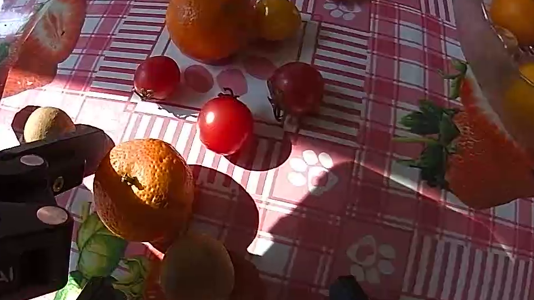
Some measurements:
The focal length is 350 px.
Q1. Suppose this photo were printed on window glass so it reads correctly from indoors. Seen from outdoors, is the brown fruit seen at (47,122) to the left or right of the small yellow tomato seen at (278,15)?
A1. right

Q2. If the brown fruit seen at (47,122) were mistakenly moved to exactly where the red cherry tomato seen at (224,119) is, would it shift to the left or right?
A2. right

